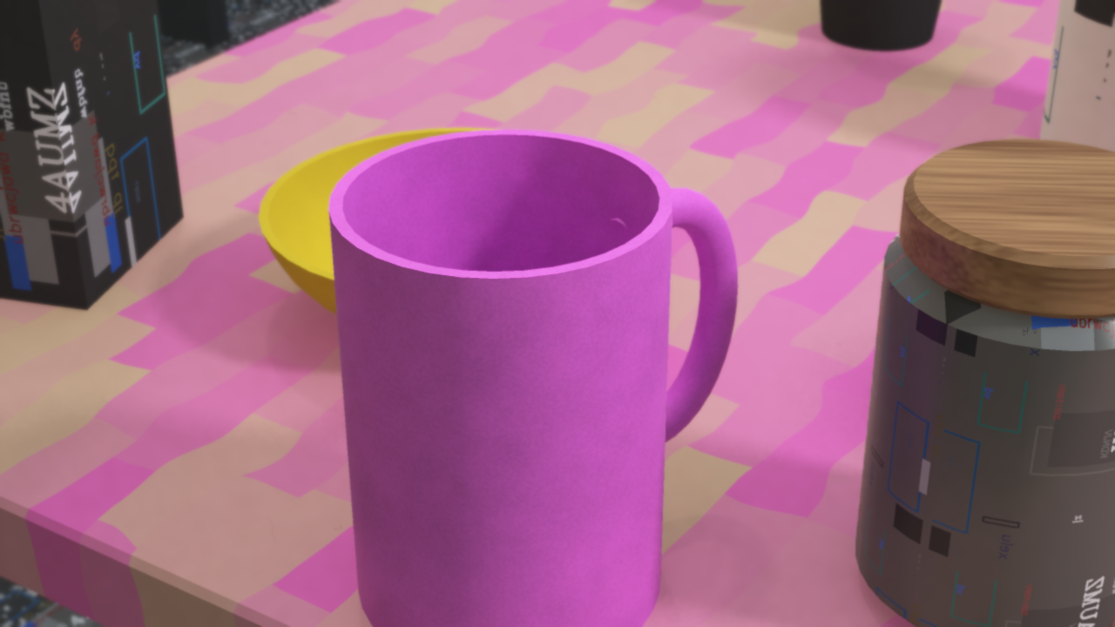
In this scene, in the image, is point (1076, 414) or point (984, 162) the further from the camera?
point (984, 162)

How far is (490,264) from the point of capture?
43.1 centimetres

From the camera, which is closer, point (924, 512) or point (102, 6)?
point (924, 512)

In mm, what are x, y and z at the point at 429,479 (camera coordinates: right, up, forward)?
(-29, -37, 379)

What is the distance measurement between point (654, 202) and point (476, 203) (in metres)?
0.053

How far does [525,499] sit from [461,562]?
0.077ft

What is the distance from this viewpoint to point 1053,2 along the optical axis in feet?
2.687

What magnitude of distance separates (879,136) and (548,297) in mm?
357

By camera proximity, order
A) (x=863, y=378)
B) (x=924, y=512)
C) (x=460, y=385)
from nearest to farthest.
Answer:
(x=460, y=385)
(x=924, y=512)
(x=863, y=378)

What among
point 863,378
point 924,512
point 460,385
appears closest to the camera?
point 460,385

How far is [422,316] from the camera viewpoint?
14.09 inches

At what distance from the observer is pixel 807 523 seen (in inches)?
17.91

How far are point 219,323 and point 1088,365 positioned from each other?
0.955 feet

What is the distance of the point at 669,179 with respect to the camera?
645mm

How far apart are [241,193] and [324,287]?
0.465ft

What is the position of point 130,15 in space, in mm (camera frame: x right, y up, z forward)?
(-140, 98, 560)

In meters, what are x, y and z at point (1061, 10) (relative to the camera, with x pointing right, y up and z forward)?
(0.186, 0.112, 0.630)

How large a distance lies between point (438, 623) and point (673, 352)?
0.529 feet

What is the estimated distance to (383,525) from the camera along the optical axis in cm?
39.5

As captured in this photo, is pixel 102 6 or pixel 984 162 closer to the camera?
pixel 984 162

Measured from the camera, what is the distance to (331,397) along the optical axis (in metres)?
0.511

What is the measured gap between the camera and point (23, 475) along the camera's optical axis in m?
0.476

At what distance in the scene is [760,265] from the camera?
0.584m
